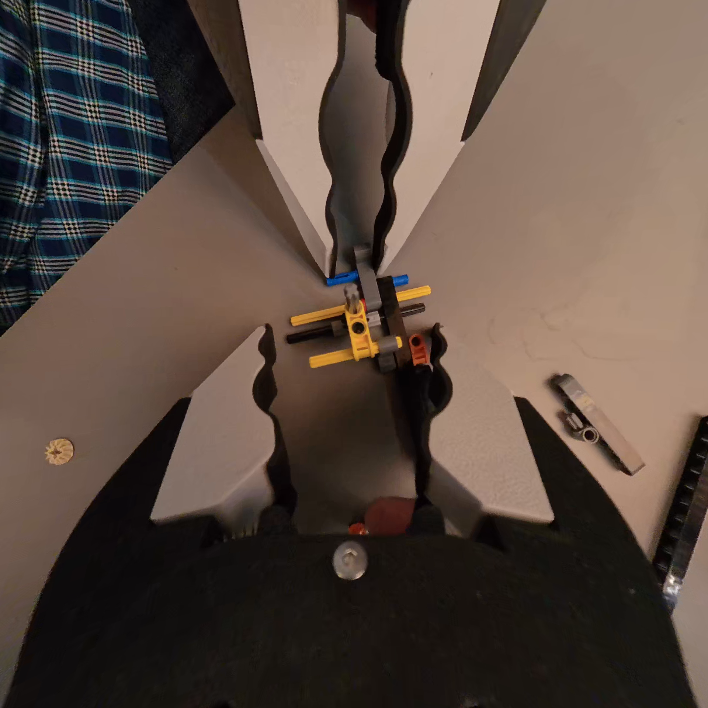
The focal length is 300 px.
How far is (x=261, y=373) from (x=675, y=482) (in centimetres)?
20.2

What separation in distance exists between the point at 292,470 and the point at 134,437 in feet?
0.270

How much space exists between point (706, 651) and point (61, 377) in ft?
1.121

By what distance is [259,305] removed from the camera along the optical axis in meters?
0.155

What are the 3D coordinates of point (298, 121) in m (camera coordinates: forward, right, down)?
(0.092, -0.017, -0.072)

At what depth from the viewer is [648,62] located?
0.160 m

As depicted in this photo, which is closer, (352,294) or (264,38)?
(264,38)

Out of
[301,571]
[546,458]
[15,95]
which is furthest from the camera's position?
[15,95]

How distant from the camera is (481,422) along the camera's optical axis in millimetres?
81

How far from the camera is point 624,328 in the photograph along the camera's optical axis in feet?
0.496

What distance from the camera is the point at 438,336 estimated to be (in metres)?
0.122

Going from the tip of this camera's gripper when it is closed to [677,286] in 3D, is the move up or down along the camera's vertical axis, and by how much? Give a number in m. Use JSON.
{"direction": "up", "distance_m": 0.020}

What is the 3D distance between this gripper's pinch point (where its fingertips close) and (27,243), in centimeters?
18.8

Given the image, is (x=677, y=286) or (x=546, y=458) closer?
(x=546, y=458)

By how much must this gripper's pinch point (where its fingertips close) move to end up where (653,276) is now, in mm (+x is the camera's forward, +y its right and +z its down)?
(0, 153, -25)

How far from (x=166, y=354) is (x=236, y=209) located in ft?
0.279

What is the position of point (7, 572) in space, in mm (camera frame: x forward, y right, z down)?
(147, -172, 108)

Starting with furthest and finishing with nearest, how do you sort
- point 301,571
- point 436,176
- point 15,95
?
point 15,95 > point 436,176 > point 301,571

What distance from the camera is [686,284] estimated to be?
15.2 cm

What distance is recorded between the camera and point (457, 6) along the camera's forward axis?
0.252 feet

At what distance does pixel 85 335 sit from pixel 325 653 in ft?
0.608

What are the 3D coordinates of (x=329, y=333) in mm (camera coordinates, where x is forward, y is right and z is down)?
(152, -13, -10)

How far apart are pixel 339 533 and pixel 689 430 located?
0.181 m

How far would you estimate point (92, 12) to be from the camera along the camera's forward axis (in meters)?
0.155

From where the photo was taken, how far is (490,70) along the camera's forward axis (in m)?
0.088

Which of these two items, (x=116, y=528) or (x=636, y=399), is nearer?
(x=116, y=528)

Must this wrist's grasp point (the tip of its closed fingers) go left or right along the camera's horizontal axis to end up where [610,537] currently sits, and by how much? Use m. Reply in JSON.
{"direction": "right", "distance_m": 0.048}
